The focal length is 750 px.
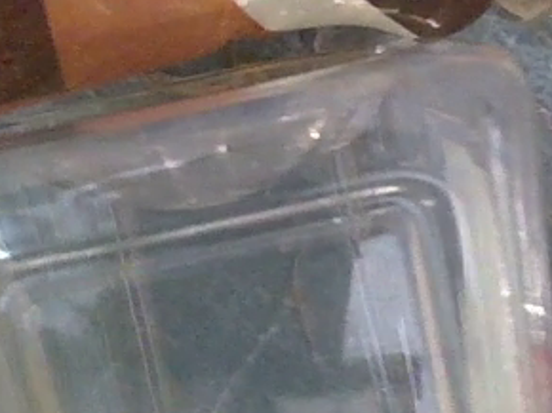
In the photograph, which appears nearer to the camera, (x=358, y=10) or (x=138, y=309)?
(x=358, y=10)

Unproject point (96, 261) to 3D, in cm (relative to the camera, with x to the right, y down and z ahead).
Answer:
(-2.6, 0.8, 11.1)

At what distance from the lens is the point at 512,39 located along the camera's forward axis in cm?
10.8

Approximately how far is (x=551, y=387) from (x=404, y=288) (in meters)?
0.03

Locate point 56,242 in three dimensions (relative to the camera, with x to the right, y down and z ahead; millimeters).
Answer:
(-32, 5, 110)

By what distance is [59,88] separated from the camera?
6.7 cm

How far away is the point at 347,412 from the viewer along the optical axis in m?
0.12

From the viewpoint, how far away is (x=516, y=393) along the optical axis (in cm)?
12.0

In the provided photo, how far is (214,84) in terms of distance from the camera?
10.7 centimetres

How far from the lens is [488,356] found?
0.12m

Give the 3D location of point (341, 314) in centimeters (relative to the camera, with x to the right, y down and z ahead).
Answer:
(1.0, 1.7, 11.6)

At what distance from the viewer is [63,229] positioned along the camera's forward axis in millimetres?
109

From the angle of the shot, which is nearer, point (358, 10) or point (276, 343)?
point (358, 10)

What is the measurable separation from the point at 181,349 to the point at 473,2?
68mm

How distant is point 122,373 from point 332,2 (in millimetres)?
70

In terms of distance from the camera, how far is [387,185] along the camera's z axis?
11.1cm

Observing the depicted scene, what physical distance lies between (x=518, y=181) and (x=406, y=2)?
0.162 feet

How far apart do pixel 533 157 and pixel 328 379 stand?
0.05m

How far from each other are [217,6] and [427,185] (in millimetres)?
56

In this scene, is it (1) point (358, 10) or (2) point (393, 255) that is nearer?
(1) point (358, 10)

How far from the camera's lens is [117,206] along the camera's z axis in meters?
0.11
